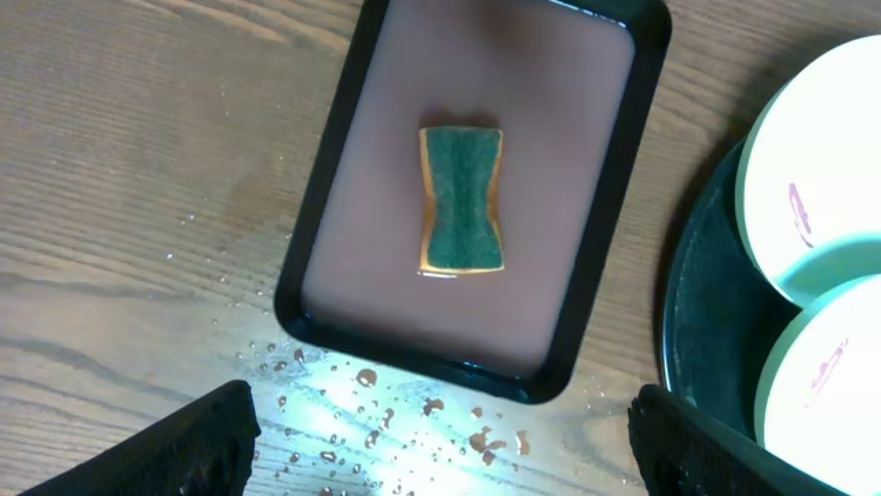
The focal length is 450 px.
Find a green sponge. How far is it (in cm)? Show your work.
Position in the image: (461, 200)
Opposite edges: (461, 125), (462, 274)
Apparent size = √((462 - 461)² + (274 - 125)²) = 149 px
Actual size ≈ 9.4 cm
Distance = focal length × actual size / apparent size = 450 × 9.4 / 149 = 28.4 cm
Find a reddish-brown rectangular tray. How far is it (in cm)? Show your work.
Position in the image: (578, 276)
Opposite edges: (325, 125), (620, 211)
Apparent size = √((620 - 325)² + (211 - 125)²) = 307 px
Actual size ≈ 20.9 cm
Distance = focal length × actual size / apparent size = 450 × 20.9 / 307 = 30.6 cm
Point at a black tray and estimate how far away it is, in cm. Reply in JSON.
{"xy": [702, 317], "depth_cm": 31.9}
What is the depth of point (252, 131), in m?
0.299
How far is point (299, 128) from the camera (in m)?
0.301
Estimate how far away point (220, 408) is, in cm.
8.1
